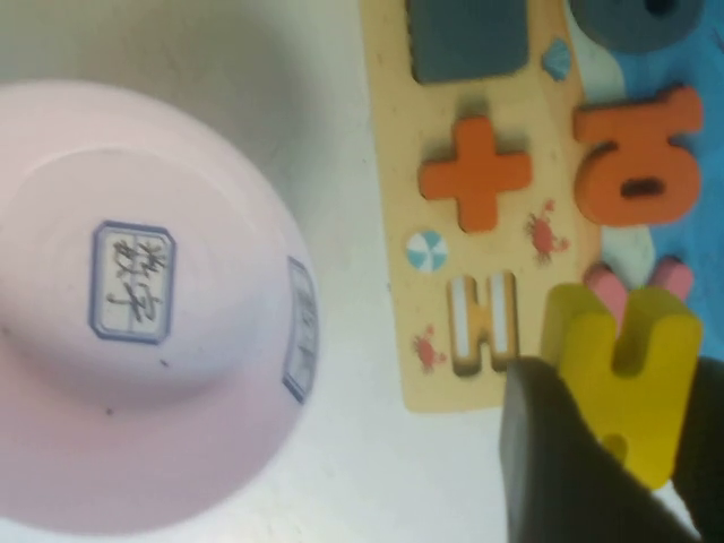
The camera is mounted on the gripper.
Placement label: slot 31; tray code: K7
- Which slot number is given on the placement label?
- Slot 31.
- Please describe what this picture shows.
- The picture shows a dark gripper holding a yellow piece above a beach-themed puzzle board, with a pale pink bowl to the left on a light surface.
- Distance between the orange plus at [475, 172] and the point at [614, 294] please
[centimeters]
- Around 6.4 centimetres.
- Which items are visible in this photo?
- The items in view are a bowl with paper labels, a puzzle board, several colored puzzle pieces and a dark gripper.
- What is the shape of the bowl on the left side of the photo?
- The bowl is round.
- quick check: the point at [34, 98] or the point at [356, 477] closer to cam?
- I'd say the point at [34, 98].
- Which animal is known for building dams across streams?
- The beaver is known for building dams across streams.
- So how far away from us is the orange plus at [475, 172] in this picture, in centimeters?
- Depth: 21.7 centimetres.
- What is the depth value of the point at [380, 29], in centimeters?
- 21.2 centimetres or so.
